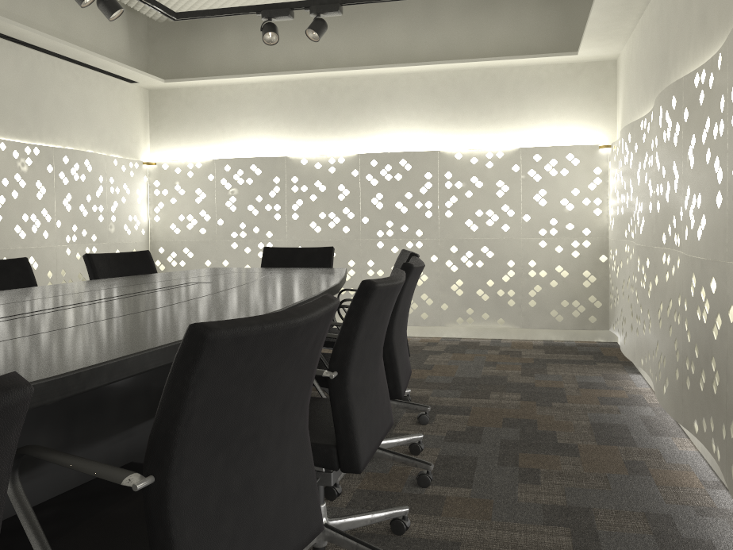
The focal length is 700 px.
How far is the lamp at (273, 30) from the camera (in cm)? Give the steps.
Endpoints: (275, 9), (275, 44)
Physical size ≈ 19.8 cm
Size in pixels = 44 - 9 = 35 px
Distance from the camera = focal length · physical size / size in pixels = 700 · 19.8 / 35 = 396.0 cm
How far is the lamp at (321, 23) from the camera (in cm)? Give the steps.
Endpoints: (338, 2), (307, 37)
Physical size ≈ 25.4 cm
Size in pixels = √((338 - 307)² + (37 - 2)²) = 47 px
Distance from the camera = focal length · physical size / size in pixels = 700 · 25.4 / 47 = 378.3 cm
